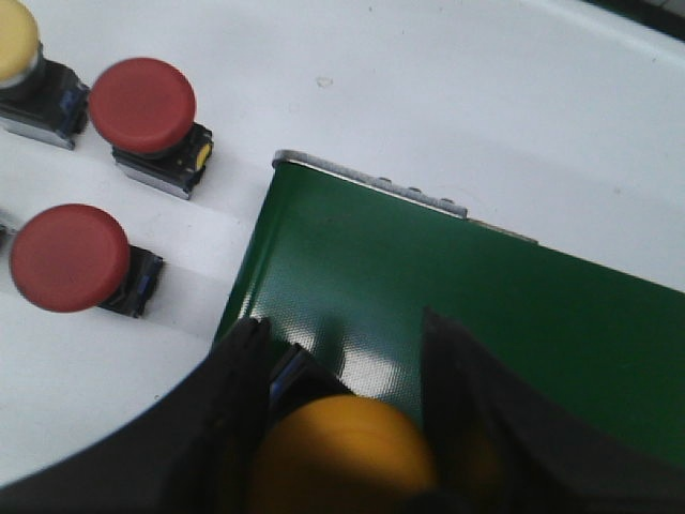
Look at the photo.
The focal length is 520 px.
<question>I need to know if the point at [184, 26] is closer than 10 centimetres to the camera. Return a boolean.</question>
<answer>false</answer>
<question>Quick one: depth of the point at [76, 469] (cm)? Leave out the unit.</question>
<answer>6.6</answer>
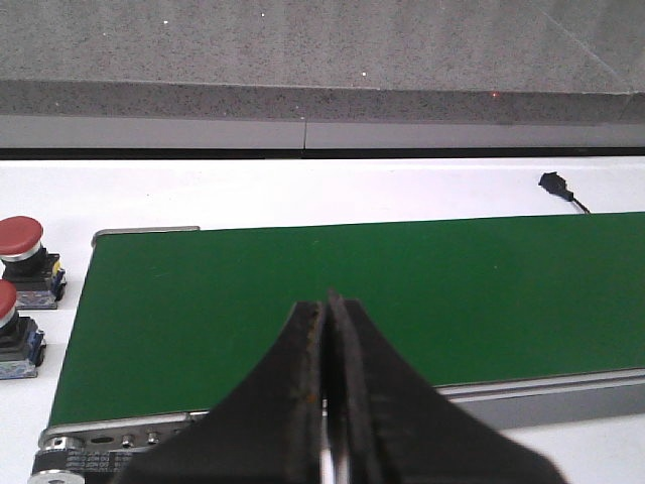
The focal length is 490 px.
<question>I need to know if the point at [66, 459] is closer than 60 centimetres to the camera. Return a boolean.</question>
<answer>true</answer>
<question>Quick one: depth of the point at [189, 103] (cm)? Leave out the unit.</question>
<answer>51.6</answer>
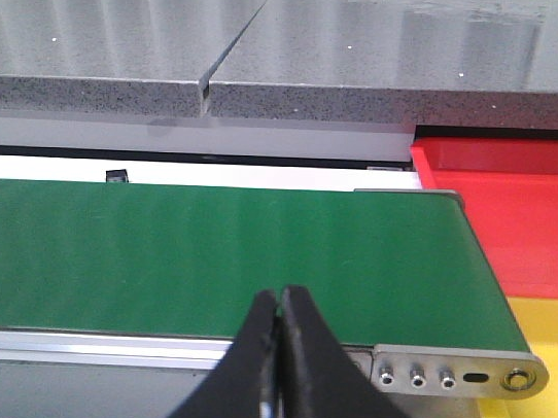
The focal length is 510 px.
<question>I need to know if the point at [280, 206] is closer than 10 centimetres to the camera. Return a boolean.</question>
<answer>false</answer>
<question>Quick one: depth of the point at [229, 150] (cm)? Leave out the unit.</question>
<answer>56.5</answer>
